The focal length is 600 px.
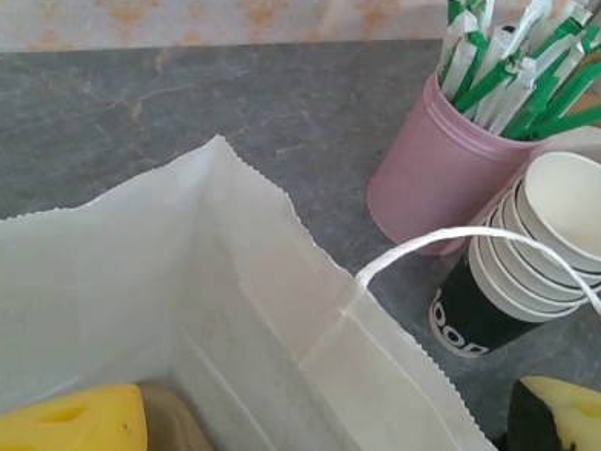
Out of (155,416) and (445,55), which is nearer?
(155,416)

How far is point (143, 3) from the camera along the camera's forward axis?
0.589 m

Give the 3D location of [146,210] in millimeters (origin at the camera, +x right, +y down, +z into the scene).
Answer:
(-53, -5, 209)

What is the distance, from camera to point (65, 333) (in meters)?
0.247

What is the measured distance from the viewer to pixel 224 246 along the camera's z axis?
23.8 cm

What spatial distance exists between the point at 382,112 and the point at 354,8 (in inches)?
5.40

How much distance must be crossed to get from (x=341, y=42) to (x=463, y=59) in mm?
327

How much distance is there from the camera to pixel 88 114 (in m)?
0.541

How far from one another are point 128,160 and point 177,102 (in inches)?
3.43

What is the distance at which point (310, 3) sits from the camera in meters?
0.656

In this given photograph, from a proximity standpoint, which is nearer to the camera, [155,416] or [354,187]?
[155,416]

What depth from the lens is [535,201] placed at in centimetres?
37.4

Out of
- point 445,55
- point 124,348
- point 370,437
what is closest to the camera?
point 370,437

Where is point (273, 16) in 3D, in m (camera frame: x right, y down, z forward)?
(-0.030, -0.232, 0.654)

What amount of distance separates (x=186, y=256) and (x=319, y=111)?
0.385 metres

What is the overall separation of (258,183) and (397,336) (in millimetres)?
67

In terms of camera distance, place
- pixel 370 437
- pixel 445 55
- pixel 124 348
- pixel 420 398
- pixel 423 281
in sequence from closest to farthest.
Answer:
1. pixel 420 398
2. pixel 370 437
3. pixel 124 348
4. pixel 445 55
5. pixel 423 281

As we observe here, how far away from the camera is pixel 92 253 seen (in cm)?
20.9

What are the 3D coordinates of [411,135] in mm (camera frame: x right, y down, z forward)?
(90, -73, 481)

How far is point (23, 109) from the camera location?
1.727ft

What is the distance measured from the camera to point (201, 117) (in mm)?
574

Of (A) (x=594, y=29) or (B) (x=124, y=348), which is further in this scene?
(A) (x=594, y=29)

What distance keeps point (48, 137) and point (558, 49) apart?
0.418 metres
